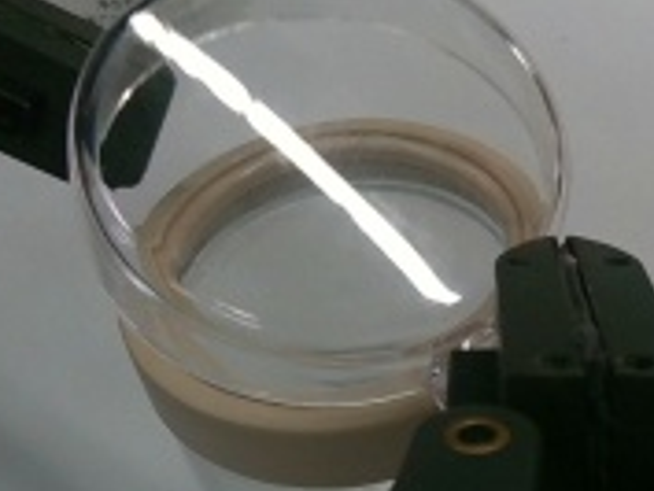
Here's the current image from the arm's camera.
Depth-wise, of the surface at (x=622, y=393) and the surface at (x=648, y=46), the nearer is the surface at (x=622, y=393).
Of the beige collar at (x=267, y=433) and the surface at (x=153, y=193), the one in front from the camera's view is the beige collar at (x=267, y=433).
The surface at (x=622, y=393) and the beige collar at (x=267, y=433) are five centimetres apart.
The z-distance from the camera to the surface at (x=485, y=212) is sixteen centimetres.
